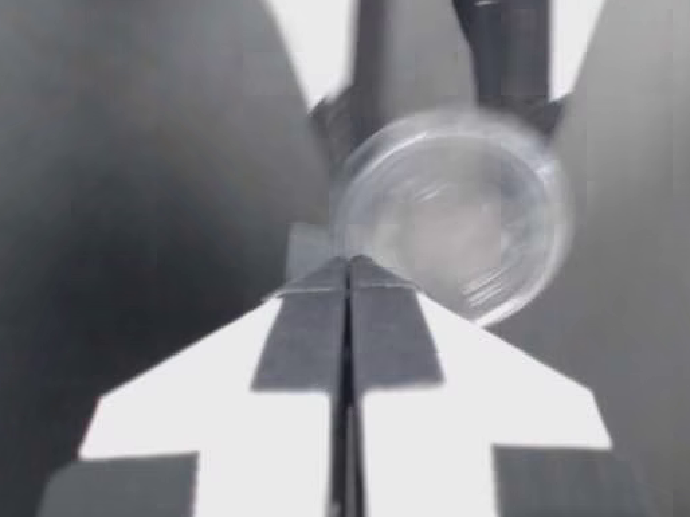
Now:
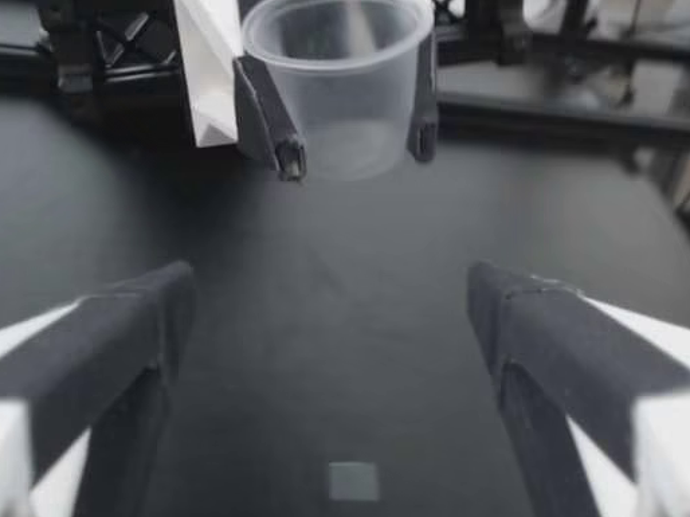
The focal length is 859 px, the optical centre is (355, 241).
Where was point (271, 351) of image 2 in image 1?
[248, 59]
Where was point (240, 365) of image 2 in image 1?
[206, 66]
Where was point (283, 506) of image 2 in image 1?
[234, 263]
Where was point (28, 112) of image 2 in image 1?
out of view
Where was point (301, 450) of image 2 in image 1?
[266, 197]
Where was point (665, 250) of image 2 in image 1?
out of view
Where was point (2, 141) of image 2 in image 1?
out of view
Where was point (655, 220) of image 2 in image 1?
out of view
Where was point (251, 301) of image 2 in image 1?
out of view
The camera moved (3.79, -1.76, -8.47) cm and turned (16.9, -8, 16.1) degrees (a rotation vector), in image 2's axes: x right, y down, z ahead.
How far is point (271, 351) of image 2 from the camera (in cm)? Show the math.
In image 1: (248, 59)
Lens distortion: small
Without the rotation = (248, 59) rotated by (-16.9, 8, -16.1) degrees = (359, 332)
Shift in x = 359 − 271 = 88 px
Pixels from centre = 359 − 355 = 4 px
Depth = (focal length × move right − pixels from centre × move ahead) / shift = (859 × 3.79 − 4 × (-8.47)) / 88 = (3255.61 − (-33.88)) / 88 = 3289.49 / 88 = 37.4 cm
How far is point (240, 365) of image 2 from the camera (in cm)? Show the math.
In image 1: (206, 66)
Lens distortion: small
Without the rotation = (206, 66) rotated by (-16.9, 8, -16.1) degrees = (321, 350)
Shift in x = 321 − 240 = 81 px
Pixels from centre = 321 − 355 = -34 px
Depth = (focal length × move right − pixels from centre × move ahead) / shift = (859 × 3.79 − (-34) × (-8.47)) / 81 = (3255.61 − 287.98) / 81 = 2967.63 / 81 = 36.6 cm
